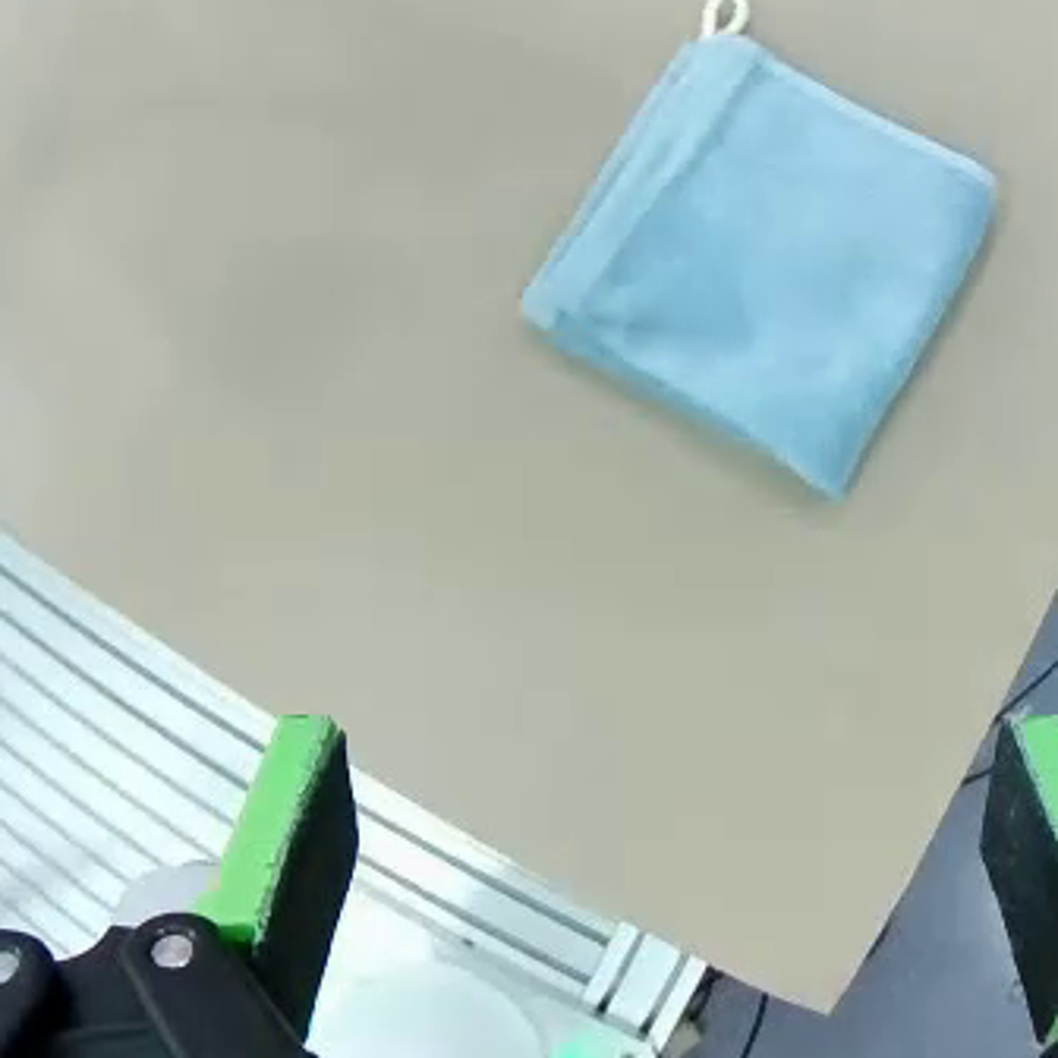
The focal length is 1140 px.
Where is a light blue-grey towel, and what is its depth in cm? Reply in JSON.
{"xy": [760, 259], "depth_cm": 53.7}
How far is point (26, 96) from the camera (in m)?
0.636
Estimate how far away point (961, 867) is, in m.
1.347
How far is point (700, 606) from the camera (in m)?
0.537
